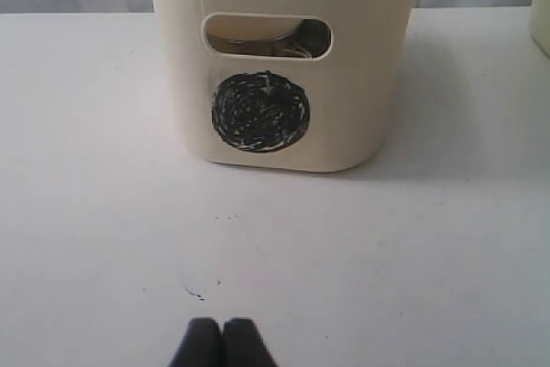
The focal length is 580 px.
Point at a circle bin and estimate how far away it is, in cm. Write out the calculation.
Location: (306, 114)
Edges: (166, 58), (399, 58)
Size in the image = 399 - 166 = 233 px
Physical size ≈ 15.0 cm
Depth = focal length * physical size / size in the image = 580 * 15.0 / 233 = 37.3 cm
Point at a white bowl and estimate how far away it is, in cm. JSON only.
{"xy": [251, 23], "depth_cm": 37.6}
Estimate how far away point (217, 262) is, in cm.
35.5
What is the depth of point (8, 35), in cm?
65.4
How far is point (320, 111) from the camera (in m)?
0.38
